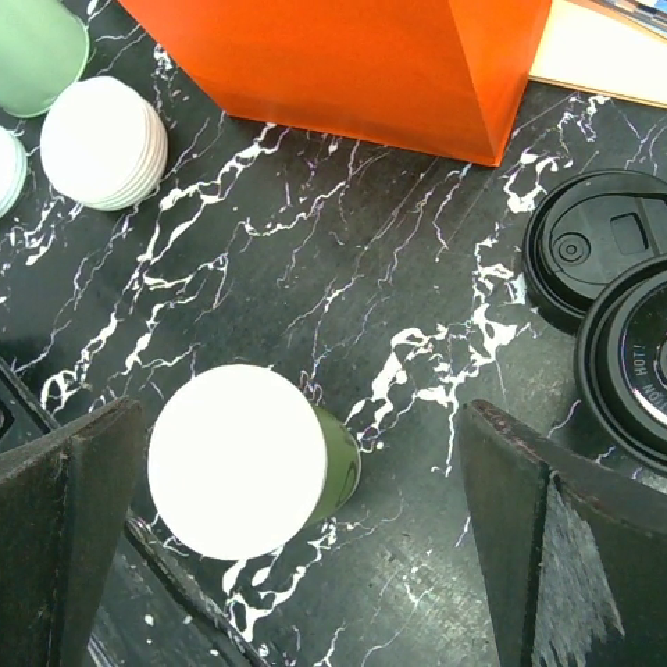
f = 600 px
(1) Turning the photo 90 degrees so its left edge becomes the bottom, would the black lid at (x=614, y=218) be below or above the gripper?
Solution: above
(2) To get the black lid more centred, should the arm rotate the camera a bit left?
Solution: no
